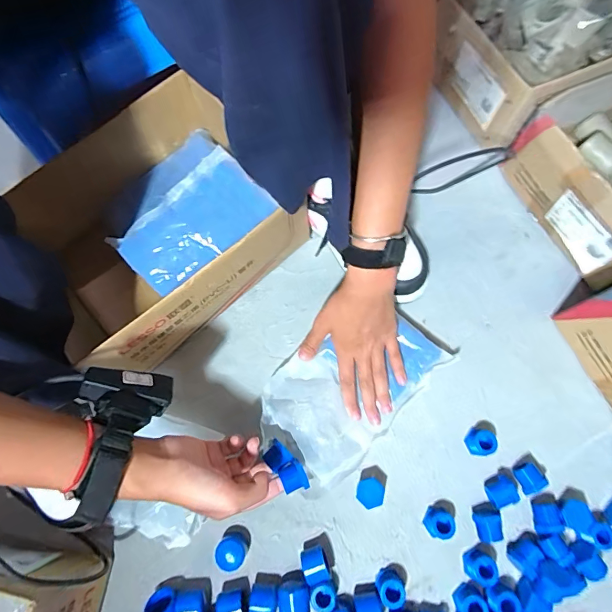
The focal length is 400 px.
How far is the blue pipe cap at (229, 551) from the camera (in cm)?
42.6
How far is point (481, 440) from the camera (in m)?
0.448
